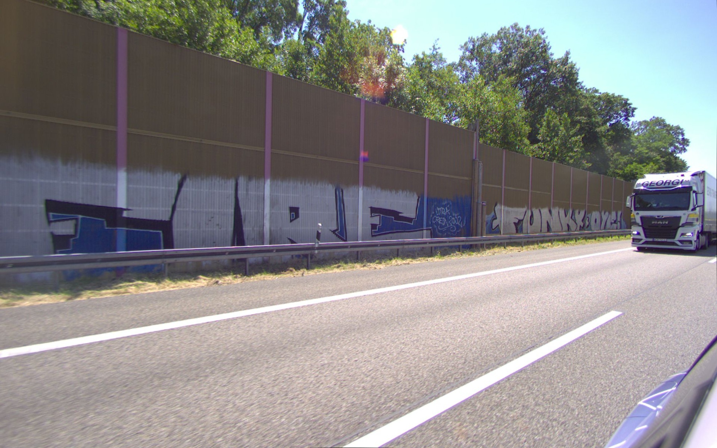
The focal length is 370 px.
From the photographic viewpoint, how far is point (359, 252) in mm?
14497

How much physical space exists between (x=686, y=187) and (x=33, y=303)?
24.4 m

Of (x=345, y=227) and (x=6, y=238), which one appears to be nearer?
(x=6, y=238)

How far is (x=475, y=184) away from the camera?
1940 centimetres

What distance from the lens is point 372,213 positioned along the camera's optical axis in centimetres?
1486

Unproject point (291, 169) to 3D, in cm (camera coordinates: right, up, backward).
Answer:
(-208, 163, -1244)

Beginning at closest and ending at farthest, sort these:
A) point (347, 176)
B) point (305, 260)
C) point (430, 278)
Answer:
point (430, 278), point (305, 260), point (347, 176)

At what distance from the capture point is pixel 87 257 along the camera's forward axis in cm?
739

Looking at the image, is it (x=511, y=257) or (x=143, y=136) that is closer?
(x=143, y=136)

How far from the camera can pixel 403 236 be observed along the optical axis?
1614 cm

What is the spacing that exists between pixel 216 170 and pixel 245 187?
0.98 m

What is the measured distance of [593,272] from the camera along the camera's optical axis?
415 inches

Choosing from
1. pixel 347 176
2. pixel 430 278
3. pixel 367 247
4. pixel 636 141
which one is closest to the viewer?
pixel 430 278

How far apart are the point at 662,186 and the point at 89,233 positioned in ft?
77.5

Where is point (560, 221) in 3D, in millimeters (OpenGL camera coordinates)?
(17117, -148, -30723)

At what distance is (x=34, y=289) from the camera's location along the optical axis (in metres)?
7.49

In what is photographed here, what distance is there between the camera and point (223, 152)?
36.0 feet

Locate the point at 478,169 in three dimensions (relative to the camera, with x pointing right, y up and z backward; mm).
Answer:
(6517, 2511, -19339)

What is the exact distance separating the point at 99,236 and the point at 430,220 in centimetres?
1281

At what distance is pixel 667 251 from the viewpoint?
687 inches

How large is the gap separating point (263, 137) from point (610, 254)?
1540 centimetres

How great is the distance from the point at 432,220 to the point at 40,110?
14.2 metres

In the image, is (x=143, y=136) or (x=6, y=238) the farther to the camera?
(x=143, y=136)
